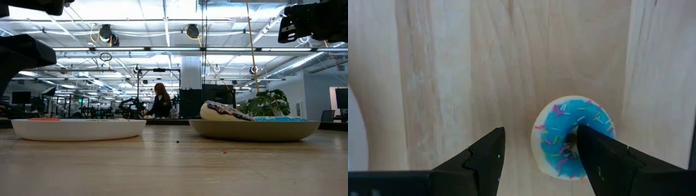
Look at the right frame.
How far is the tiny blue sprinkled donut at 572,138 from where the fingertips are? 2.0 centimeters
